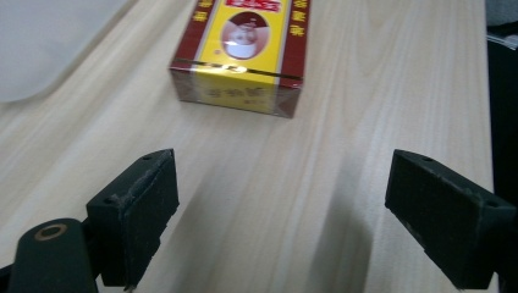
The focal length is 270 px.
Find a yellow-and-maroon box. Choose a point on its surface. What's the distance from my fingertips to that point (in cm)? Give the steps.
Where the fingertips would meet: at (283, 161), depth ≈ 11.2 cm
Yellow-and-maroon box: at (236, 67), depth ≈ 11.3 cm
Forward = object depth − fingertip depth = 11.3 − 11.2 = 0.1 cm
Right of the fingertips ≈ -2.0 cm
Down from the fingertips ≈ -4.0 cm
Total distance = √(forward² + right² + down²) = √(0.1² + (-2.0)² + (-4.0)²) = 4.5 cm
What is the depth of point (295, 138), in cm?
12.8
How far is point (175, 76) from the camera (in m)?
0.116
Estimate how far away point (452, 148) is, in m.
0.131
